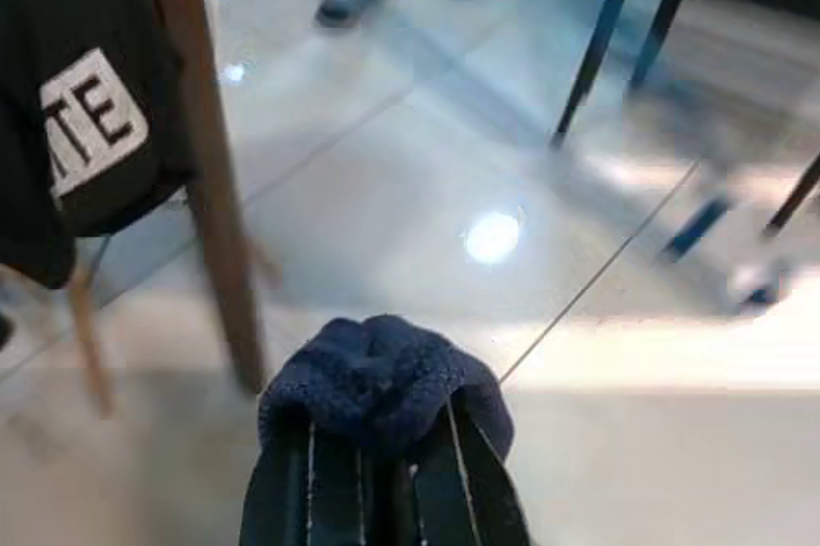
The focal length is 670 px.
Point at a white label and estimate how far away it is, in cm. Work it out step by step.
Location: (97, 123)
Endpoints: (50, 79), (107, 167)
Size in the image = √((107 − 50)² + (167 − 79)²) = 105 px
Actual size ≈ 6.7 cm
Distance = focal length × actual size / size in the image = 670 × 6.7 / 105 = 42.8 cm
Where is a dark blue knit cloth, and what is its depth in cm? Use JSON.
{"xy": [376, 378], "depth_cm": 8.2}
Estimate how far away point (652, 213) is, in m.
1.115
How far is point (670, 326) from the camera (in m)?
0.985
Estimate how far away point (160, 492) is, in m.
0.903
